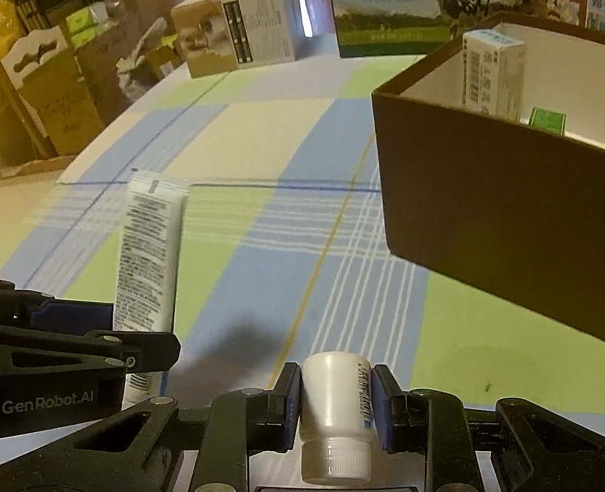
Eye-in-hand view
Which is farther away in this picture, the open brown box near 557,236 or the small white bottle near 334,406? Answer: the open brown box
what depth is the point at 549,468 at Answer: 54 millimeters
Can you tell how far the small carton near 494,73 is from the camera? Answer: 231 millimeters
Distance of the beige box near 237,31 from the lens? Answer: 581 millimeters
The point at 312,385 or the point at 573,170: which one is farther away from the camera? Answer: the point at 573,170
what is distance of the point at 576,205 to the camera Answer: 162 millimeters
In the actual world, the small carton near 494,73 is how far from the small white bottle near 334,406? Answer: 226 millimeters
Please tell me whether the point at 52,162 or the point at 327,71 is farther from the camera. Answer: the point at 52,162
